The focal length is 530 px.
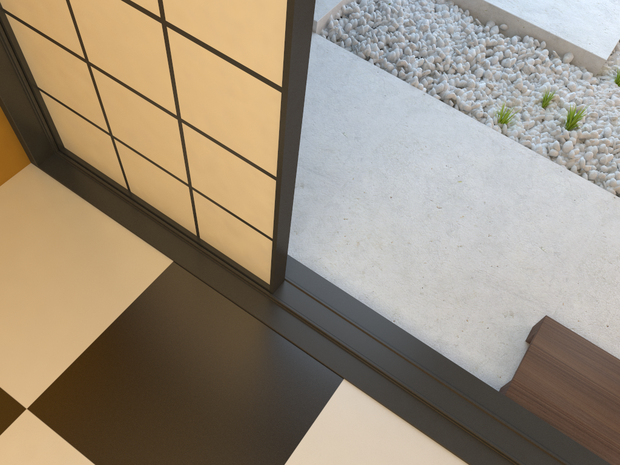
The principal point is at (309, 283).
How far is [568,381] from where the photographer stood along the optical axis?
5.55 feet

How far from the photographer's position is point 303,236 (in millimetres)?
1976

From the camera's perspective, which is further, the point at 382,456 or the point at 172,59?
the point at 382,456

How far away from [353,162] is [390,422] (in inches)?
42.9

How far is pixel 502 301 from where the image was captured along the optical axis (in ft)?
6.32

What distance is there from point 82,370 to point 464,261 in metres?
1.35

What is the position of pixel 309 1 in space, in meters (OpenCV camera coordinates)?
(0.00, -0.45, 0.85)

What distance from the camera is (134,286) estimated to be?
1.67 metres

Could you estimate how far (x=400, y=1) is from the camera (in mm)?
2707

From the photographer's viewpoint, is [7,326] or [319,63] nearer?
[7,326]

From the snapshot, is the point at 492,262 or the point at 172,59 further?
the point at 492,262

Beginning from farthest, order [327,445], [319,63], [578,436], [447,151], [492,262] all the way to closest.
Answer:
[319,63]
[447,151]
[492,262]
[578,436]
[327,445]

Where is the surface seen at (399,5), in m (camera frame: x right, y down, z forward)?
(0.45, -1.40, 2.70)

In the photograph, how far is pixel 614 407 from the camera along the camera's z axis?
167cm

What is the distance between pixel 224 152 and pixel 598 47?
7.28 ft

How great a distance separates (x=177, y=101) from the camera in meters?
1.24

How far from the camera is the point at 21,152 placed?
1.80m

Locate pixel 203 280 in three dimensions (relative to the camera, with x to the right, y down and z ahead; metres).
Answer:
(-0.34, -0.01, 1.70)

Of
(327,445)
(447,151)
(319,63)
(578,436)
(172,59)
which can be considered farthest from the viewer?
(319,63)

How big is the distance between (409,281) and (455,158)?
0.64 metres

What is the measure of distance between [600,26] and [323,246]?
1.93 m

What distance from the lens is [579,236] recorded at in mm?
2098

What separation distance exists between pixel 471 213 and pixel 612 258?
1.84ft
